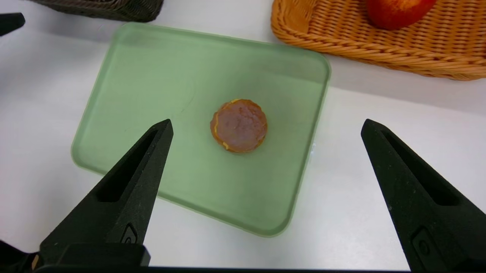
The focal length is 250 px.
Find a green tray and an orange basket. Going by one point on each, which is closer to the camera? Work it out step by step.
Green tray: at (176, 71), depth ≈ 41.3 cm
Orange basket: at (442, 55), depth ≈ 24.4 cm
Compare the depths: 24.4 < 41.3
Answer: orange basket
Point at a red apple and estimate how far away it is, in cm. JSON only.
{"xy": [393, 14], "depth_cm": 29.0}
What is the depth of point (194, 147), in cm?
38.0
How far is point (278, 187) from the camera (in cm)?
34.2
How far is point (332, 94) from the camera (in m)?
0.352
